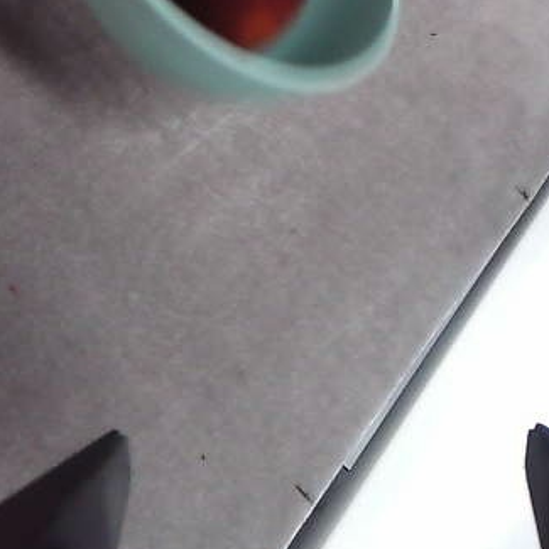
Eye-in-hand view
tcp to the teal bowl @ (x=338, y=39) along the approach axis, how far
21.9 centimeters

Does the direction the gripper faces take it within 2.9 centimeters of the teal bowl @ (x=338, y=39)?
no

